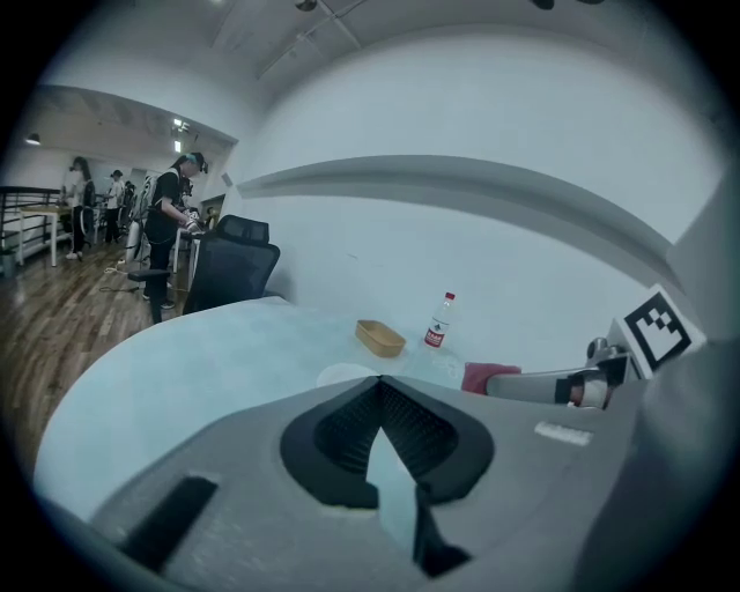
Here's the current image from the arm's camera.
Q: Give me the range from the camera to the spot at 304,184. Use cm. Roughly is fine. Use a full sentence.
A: The distance from the camera to the spot at 304,184 is 120 centimeters.
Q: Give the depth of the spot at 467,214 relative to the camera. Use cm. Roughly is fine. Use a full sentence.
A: Measured from the camera, the spot at 467,214 is 66 centimeters away.
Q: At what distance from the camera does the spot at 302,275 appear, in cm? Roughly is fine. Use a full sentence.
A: The camera sees the spot at 302,275 at a depth of 118 centimeters.
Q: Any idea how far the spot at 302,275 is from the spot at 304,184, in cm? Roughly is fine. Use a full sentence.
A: The Euclidean distance from the spot at 302,275 to the spot at 304,184 measures 75 centimeters.
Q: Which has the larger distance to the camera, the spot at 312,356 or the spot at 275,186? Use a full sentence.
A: Of the spot at 312,356 and the spot at 275,186, the one farther from the camera is the spot at 275,186.
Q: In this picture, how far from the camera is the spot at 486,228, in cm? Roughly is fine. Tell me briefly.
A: The depth of the spot at 486,228 is 62 centimeters.
